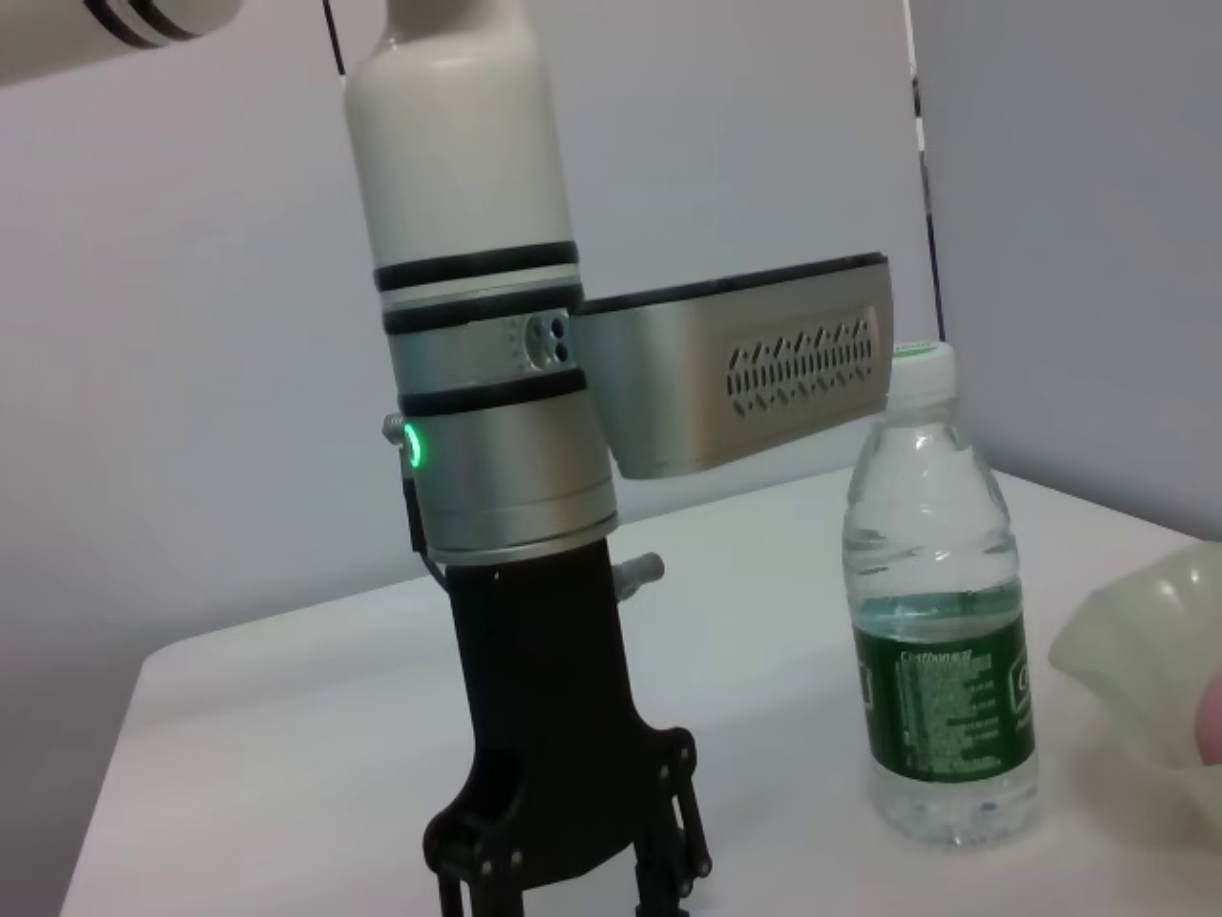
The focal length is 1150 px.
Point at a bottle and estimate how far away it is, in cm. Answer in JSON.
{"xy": [942, 606], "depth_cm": 38.9}
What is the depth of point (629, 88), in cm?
80.1
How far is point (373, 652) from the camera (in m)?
0.698
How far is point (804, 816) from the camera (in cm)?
45.1
